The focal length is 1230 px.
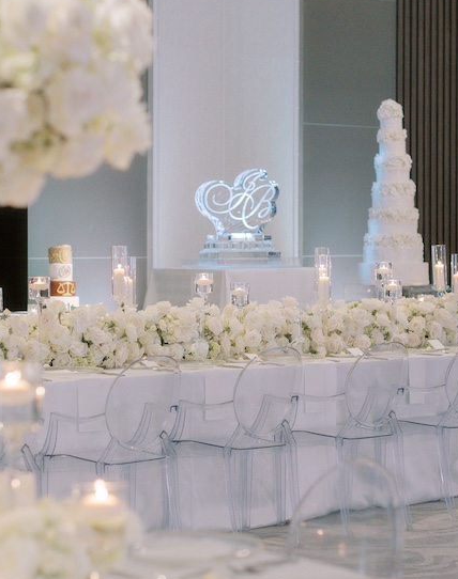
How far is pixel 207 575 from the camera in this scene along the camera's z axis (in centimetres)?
213

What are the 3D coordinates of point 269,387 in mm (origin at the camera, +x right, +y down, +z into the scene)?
(190, 463, 5846)

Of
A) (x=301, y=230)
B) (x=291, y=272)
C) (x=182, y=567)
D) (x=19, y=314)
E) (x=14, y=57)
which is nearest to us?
(x=14, y=57)

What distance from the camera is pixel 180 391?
5.88 metres

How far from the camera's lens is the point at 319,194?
42.5 feet

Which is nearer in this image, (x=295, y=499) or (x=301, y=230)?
(x=295, y=499)

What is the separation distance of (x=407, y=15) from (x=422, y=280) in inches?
132

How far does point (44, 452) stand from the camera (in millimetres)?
5417

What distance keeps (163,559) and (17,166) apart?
0.78m

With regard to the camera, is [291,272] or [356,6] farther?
[356,6]

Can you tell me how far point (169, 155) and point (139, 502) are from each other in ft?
21.9

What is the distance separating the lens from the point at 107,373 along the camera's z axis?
5.90 m

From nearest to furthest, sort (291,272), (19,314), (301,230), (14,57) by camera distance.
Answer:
(14,57), (19,314), (291,272), (301,230)

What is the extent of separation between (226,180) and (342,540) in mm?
10110

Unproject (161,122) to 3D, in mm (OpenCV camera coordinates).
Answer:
(-653, -1609, 11860)

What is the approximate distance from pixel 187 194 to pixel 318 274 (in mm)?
4440

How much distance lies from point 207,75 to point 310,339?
587cm

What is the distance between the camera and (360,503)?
2536 mm

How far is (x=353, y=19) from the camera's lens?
13151 millimetres

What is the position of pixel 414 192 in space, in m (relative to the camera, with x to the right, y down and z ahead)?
(1.85, -0.97, 12.41)

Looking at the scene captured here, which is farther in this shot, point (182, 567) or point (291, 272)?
point (291, 272)

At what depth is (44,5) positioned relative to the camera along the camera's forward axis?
178cm

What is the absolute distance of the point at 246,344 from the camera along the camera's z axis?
21.4 feet
